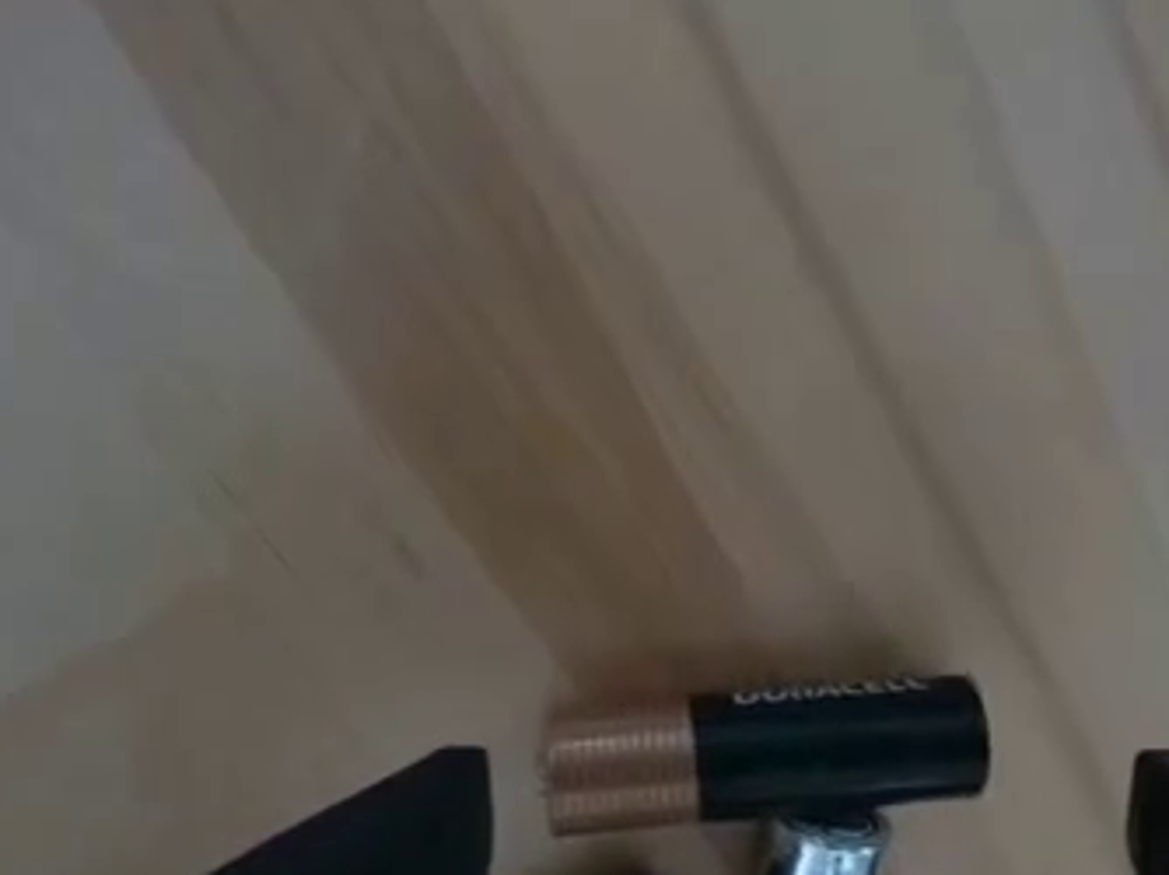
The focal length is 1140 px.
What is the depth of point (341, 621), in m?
0.12
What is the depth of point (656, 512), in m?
0.12
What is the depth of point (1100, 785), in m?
0.14
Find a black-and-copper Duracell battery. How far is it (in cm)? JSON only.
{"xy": [813, 750], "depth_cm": 12.3}
